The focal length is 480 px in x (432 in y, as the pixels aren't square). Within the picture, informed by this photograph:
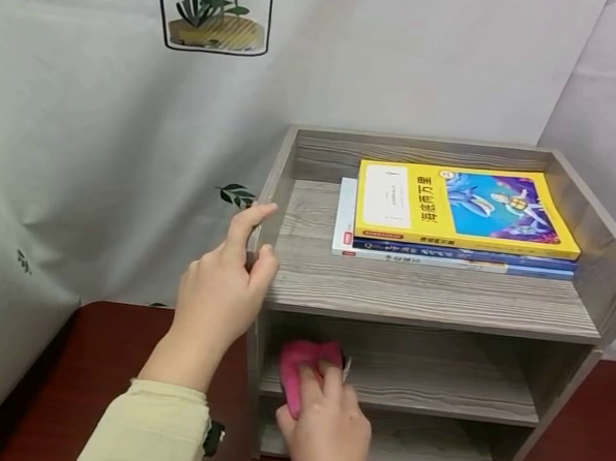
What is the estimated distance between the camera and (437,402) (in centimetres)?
50.9

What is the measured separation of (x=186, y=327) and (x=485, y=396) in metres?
0.35

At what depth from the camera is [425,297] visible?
1.440 feet

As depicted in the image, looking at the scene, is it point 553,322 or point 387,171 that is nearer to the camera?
point 553,322

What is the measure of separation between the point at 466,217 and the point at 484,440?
0.35 metres

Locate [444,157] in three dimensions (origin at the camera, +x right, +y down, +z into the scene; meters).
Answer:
(0.164, -0.098, 0.574)

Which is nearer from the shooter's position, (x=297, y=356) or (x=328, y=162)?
(x=297, y=356)

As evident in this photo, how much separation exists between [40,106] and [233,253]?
0.34 metres

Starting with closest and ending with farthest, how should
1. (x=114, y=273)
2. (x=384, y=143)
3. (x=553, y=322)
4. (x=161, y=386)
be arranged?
(x=161, y=386), (x=553, y=322), (x=384, y=143), (x=114, y=273)

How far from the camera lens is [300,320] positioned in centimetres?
58.0

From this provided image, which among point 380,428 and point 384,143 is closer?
point 384,143

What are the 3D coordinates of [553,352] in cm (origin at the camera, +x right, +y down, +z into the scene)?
(24.8, 13.6, 47.3)

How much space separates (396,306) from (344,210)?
0.15 metres

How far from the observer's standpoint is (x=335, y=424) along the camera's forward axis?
0.42 metres

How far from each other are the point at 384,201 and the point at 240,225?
0.650ft

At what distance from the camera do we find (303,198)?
0.58m

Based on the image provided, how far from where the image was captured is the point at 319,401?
433 mm

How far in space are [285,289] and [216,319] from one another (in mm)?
95

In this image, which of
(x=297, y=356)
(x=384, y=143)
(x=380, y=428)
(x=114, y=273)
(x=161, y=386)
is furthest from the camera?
(x=114, y=273)

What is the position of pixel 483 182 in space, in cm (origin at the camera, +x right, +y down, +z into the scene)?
(20.8, -6.3, 56.2)

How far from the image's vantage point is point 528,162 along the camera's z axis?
1.856 feet

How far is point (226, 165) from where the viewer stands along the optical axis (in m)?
0.62

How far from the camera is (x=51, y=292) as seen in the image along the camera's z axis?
664mm
